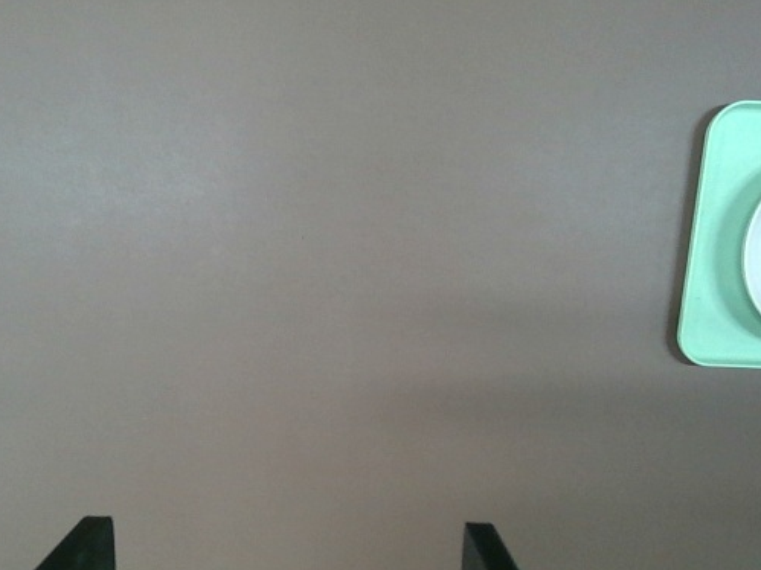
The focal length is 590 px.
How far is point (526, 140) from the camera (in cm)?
58.6
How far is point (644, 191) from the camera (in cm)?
59.5
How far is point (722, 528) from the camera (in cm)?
64.9
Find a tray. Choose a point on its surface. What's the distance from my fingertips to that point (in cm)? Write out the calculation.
Where the fingertips would meet: pixel (289, 556), depth ≈ 16.4 cm
Tray: pixel (757, 139), depth ≈ 58.3 cm
Ahead = object depth - fingertip depth = 58.3 - 16.4 = 41.9 cm
Right of the fingertips ≈ 43.9 cm
Down from the fingertips ≈ -25.5 cm
Distance = √(ahead² + right² + down²) = √(41.9² + 43.9² + (-25.5)²) = 65.8 cm
